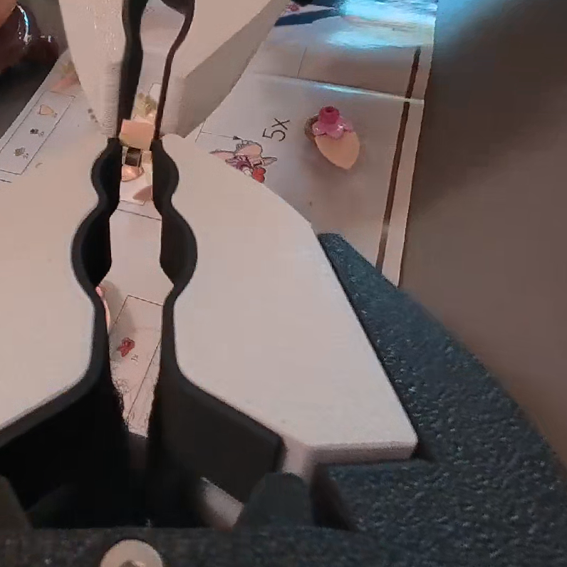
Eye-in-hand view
### Estimate the distance between the camera and pixel (528, 262). Report lengths in centimetres. No need to be exact. Say it as you would aloud.
Twenty-three centimetres

### What is the true 3D distance from pixel (155, 480) to pixel (310, 20) in centimetres? No need to be exact. Say it as you would aloud.
Twenty-four centimetres

### Give the depth of pixel (345, 439) relative to the camera. Report lengths in centimetres. No need to be exact. Say it as you would aloud.
Seven centimetres

### What depth would a depth sensor at the camera report for pixel (534, 266) in centimetres? No need to be exact. Say it as you would aloud.
Twenty-three centimetres

### Along the viewing direction, how far away is pixel (155, 480) in centimetres? No need to be exact. Say it as you would aloud.
Seventeen centimetres

